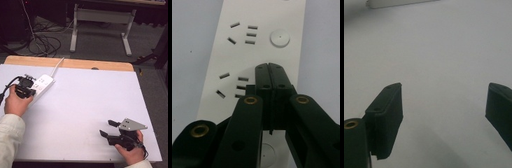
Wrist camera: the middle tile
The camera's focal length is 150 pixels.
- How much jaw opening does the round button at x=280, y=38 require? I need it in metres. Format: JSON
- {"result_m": 0.015}
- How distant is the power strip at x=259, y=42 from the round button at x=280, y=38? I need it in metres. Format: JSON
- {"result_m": 0.016}
